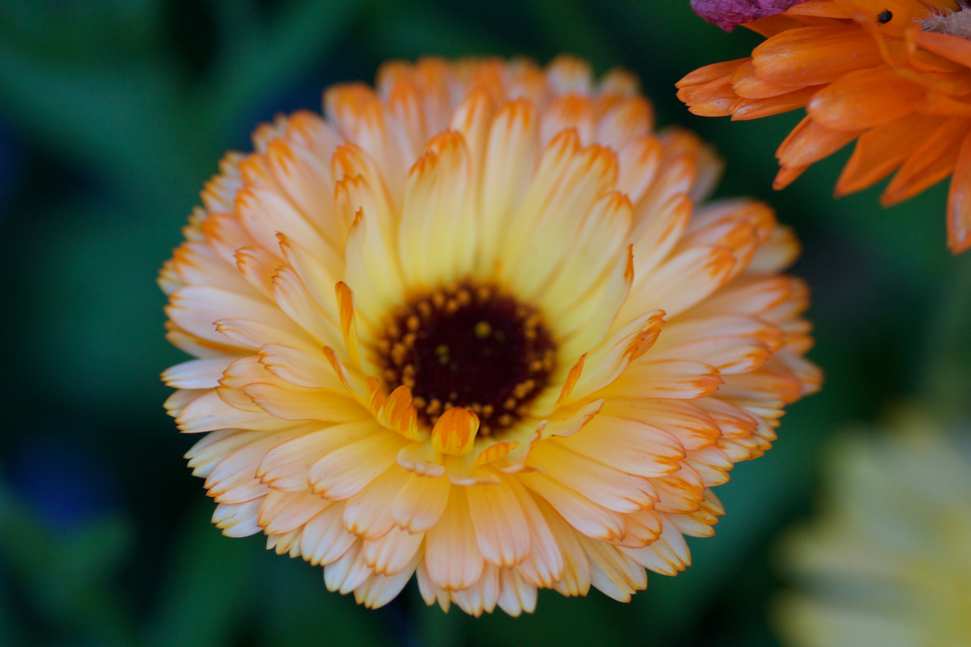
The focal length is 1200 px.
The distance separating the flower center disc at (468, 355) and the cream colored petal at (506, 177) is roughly 21 mm.
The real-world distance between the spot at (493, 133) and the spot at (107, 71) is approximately 55 mm.
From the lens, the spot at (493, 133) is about 117 mm away.
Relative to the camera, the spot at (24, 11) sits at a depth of 136 mm.
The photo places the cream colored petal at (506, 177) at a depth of 121 mm.
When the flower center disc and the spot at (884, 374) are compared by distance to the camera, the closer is the flower center disc.
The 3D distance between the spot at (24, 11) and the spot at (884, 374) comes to 118 mm.
